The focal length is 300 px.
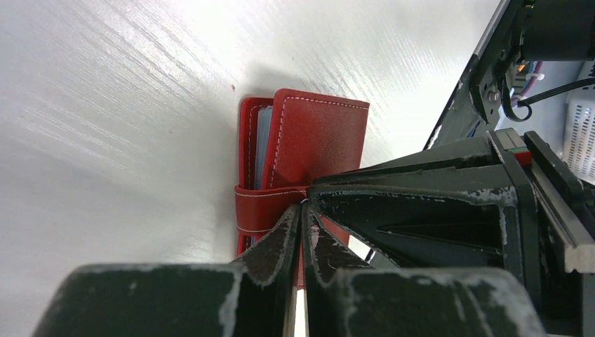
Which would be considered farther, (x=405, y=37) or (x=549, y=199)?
(x=405, y=37)

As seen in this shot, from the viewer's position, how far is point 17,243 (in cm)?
9.8

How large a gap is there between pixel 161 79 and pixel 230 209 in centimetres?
6.6

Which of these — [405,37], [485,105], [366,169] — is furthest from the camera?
[485,105]

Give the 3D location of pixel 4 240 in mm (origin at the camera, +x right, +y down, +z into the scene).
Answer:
(-95, 23, 96)

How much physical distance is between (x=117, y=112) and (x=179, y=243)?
62 millimetres

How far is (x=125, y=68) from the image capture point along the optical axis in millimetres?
105

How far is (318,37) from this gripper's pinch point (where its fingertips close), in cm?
8.7

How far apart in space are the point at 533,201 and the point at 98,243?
0.15 meters

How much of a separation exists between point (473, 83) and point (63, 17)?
11.87 inches

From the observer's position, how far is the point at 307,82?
15.9 centimetres

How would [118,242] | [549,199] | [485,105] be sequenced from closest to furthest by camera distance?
[549,199]
[118,242]
[485,105]

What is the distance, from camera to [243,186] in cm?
14.2

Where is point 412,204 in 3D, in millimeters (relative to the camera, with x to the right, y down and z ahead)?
(44, 14, 122)

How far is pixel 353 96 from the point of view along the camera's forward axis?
184 millimetres

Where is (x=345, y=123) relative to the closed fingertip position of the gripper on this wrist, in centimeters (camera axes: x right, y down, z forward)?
(2.4, -4.2, 0.8)

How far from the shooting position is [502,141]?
127 millimetres

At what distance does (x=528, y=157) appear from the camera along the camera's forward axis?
116mm

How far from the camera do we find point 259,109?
13.9 cm

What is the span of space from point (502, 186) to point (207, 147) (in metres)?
0.11

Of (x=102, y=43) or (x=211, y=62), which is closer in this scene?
(x=102, y=43)

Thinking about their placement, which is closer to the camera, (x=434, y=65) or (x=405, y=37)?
(x=405, y=37)

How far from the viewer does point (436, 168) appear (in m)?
0.13

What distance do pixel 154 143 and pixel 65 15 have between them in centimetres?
4.7

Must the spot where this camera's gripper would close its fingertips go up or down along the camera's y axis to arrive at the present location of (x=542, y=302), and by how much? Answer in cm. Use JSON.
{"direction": "down", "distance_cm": 2.9}

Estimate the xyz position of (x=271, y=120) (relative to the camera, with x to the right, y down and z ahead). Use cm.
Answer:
(-1.3, -2.0, 12.6)

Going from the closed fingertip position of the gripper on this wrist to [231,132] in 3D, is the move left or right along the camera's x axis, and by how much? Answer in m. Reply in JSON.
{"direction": "left", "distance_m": 0.030}
